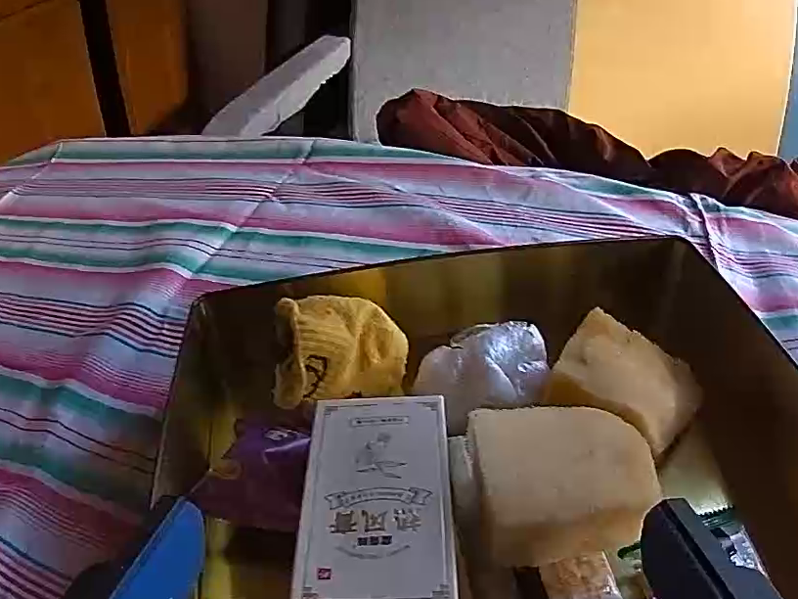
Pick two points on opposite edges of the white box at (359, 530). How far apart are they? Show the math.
Physical span ≈ 5.1 cm
Edges: (299, 530), (453, 530)
Apparent span = 453 - 299 = 154 px
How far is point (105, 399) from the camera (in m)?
0.310
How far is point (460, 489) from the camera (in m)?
0.213
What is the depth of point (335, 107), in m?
1.027
